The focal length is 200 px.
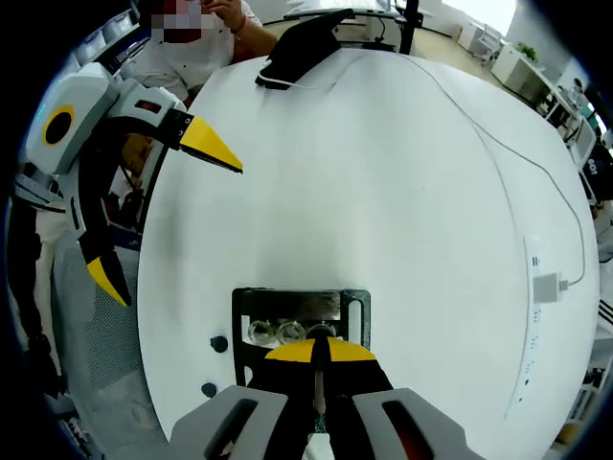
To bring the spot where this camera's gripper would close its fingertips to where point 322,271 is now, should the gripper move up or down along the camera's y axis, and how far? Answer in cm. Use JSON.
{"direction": "up", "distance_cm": 3.5}

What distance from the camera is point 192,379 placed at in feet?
0.57

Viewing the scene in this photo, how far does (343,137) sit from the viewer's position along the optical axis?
0.23 m

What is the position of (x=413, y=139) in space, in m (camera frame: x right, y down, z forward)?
(0.128, -0.139, 0.221)

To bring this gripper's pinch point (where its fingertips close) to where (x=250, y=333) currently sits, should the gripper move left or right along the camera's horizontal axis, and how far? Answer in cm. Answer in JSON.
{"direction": "left", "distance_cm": 5.5}

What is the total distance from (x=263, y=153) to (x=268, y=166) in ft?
0.07

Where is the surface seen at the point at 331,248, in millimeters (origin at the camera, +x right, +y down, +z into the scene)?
(15, 5, 199)

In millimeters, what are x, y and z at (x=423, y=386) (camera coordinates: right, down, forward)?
(116, 154, 157)

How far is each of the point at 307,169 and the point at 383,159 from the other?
3.56 inches

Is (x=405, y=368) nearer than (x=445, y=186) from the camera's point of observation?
Yes

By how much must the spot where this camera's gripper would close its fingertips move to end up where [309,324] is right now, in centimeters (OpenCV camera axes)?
(-0.9, -0.3, 1.6)

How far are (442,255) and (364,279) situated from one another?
3.61 inches

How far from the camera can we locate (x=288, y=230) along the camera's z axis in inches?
8.12

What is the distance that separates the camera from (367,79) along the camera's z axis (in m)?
0.26

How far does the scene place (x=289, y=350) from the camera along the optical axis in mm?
88

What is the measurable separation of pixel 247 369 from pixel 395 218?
0.22 metres

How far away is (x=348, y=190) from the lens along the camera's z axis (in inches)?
8.32

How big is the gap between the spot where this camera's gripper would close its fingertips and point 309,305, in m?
0.03

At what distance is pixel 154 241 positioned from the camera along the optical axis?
22.1 centimetres

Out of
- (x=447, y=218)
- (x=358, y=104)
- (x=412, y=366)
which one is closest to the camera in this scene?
(x=412, y=366)

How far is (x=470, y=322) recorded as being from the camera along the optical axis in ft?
0.55

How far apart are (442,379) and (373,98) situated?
38.7 centimetres

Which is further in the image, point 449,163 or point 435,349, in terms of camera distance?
point 449,163

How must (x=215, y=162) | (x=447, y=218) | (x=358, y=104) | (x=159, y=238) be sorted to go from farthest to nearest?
(x=358, y=104), (x=159, y=238), (x=447, y=218), (x=215, y=162)

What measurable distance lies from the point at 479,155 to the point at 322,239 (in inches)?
10.69

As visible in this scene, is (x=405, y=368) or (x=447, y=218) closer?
(x=405, y=368)

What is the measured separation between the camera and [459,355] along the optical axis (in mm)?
160
